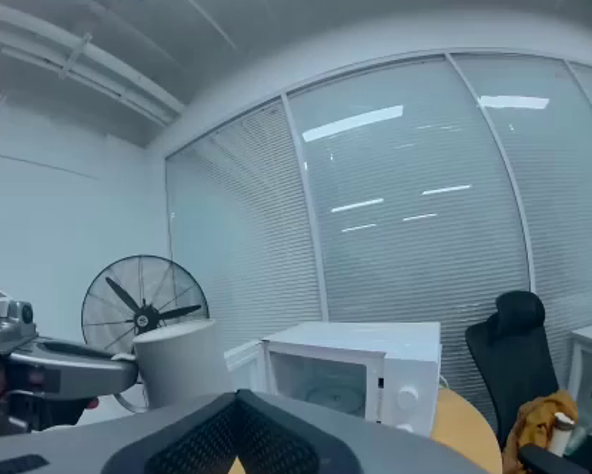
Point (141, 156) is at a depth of 162.7 centimeters.
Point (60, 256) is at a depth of 82.7 centimeters.
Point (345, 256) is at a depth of 111.6 centimeters.
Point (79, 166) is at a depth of 107.3 centimeters.
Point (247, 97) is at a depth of 146.2 centimeters.
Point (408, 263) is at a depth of 103.1 centimeters.
